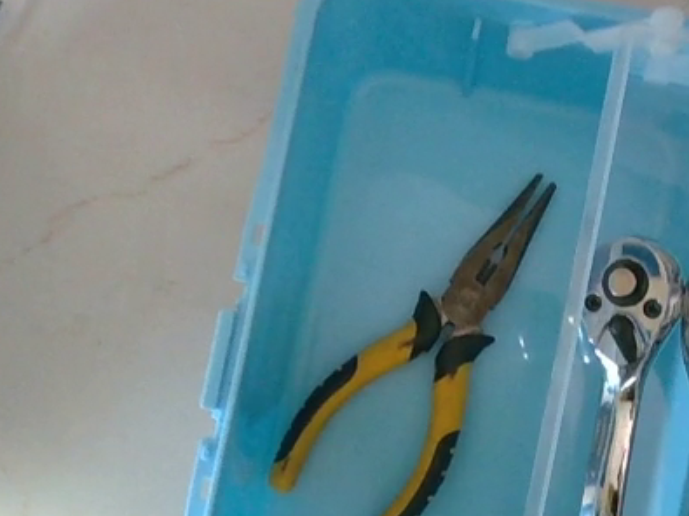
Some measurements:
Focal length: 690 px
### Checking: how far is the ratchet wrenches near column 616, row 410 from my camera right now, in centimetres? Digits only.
18.1

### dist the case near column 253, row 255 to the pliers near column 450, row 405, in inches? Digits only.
3.9

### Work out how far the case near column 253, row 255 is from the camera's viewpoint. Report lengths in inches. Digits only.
8.5

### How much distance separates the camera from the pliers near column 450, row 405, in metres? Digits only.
0.258

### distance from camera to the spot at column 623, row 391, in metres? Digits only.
0.180

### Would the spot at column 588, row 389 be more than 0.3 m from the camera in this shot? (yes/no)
no

